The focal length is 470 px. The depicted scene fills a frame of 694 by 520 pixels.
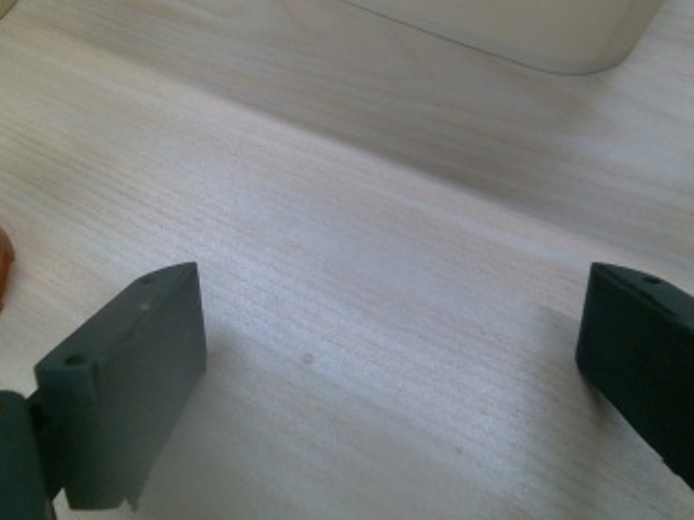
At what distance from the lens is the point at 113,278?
115mm

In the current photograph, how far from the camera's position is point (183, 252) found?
117mm

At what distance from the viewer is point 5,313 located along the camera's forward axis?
0.111m

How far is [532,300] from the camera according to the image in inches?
4.31

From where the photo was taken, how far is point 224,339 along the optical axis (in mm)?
107

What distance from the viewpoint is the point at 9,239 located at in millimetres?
120

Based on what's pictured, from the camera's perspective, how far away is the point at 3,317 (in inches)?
4.34

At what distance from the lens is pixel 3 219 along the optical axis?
12.3cm

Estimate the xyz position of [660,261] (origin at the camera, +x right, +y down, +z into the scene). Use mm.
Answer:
(77, 0, 114)

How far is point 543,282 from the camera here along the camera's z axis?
0.111 metres

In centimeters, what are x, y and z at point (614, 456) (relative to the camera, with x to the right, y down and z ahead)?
(5.4, 4.0, 9.4)

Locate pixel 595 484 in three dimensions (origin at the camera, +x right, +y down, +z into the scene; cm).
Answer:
(4.9, 4.4, 9.2)
